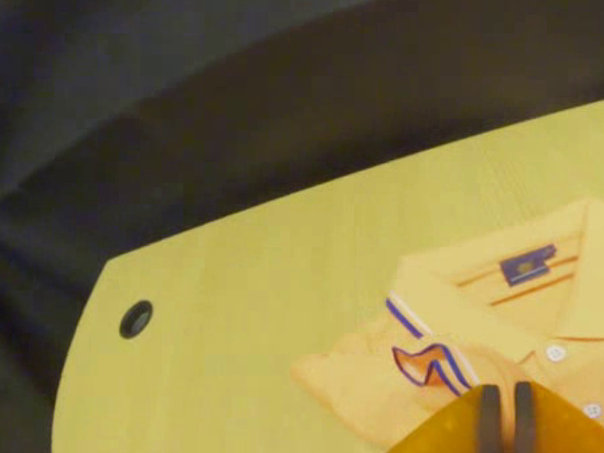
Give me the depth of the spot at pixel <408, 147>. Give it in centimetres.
49 cm

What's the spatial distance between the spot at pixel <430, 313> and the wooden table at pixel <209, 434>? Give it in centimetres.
21 cm

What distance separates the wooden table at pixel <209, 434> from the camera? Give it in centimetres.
30 cm

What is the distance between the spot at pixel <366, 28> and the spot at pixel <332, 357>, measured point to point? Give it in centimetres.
35 cm

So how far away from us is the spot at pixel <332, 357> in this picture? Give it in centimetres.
27 cm

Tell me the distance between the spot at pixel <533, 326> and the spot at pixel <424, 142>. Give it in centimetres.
31 cm

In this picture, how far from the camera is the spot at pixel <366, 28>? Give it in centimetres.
40 cm

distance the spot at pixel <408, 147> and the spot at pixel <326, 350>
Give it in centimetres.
29 cm

